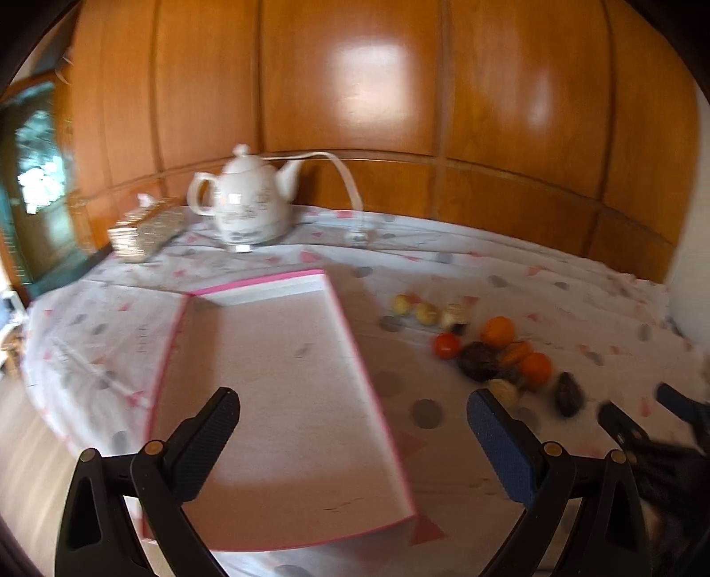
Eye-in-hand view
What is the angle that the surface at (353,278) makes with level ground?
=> 0°
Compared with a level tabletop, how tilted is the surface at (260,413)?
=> 1°
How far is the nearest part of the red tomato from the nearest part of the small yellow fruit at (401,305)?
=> 2.2 inches
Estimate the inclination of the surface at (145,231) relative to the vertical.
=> 2°
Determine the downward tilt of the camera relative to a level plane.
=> 34°
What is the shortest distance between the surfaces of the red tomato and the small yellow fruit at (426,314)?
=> 1.3 inches
